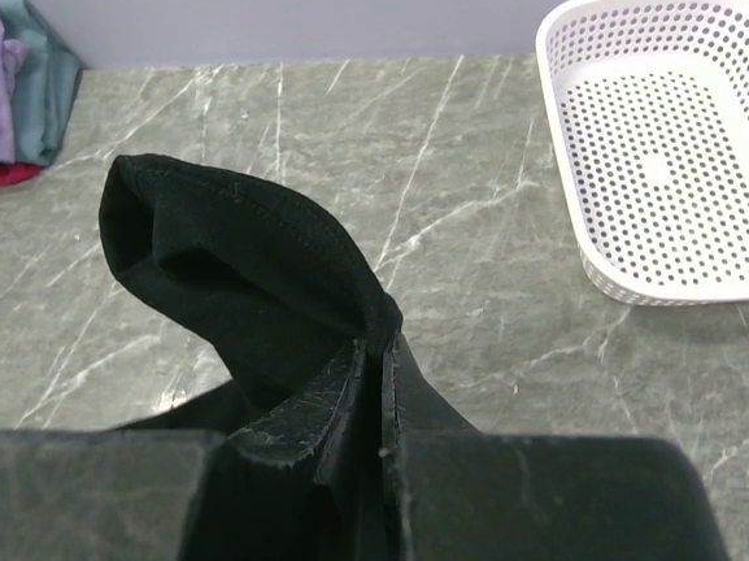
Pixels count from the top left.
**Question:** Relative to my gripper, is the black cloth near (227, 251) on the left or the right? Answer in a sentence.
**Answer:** Pretty sure it's left.

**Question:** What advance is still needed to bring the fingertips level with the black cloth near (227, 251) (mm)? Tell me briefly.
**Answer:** Approximately 16 mm.

